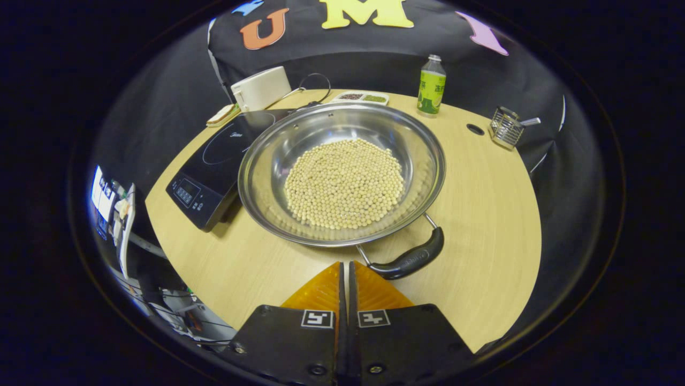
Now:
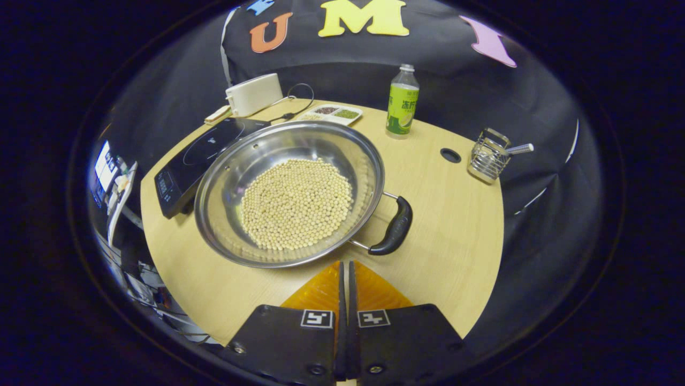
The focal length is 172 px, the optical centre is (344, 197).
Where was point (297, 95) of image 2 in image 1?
[307, 87]
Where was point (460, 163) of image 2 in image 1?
[484, 135]
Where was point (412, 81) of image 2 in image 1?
[439, 69]
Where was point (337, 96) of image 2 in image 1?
[351, 85]
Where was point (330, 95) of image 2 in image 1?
[344, 84]
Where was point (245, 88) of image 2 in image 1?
[255, 81]
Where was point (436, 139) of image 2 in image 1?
[458, 116]
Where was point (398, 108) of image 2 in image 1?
[431, 91]
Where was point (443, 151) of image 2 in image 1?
[468, 126]
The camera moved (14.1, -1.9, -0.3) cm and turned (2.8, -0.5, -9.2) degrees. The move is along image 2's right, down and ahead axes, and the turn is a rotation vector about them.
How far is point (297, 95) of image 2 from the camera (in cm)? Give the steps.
Same point in image 1: (307, 87)
Lens distortion: too large to triangulate
Depth by eye ~ 64.8 cm
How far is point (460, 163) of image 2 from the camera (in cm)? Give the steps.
Same point in image 1: (484, 135)
Lens distortion: too large to triangulate
Depth by eye ~ 33.5 cm
